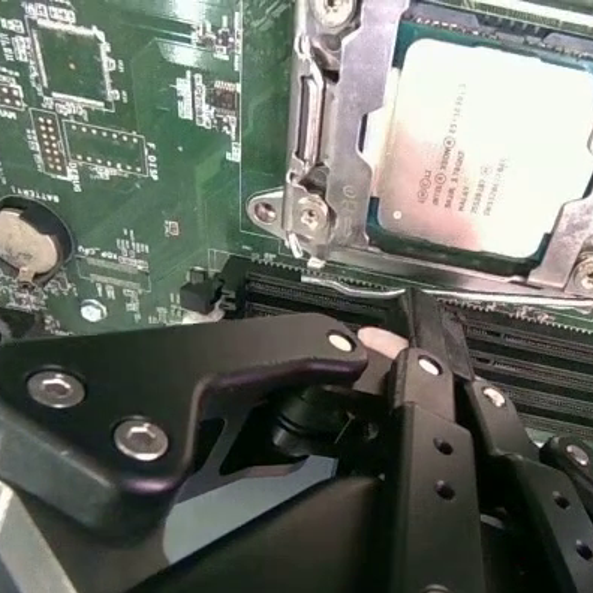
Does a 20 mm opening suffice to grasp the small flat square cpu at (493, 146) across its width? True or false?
False
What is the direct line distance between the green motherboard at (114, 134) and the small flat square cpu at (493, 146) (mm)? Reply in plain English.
Estimated: 90 mm.
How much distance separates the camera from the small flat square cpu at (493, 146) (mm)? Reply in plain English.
Around 124 mm.
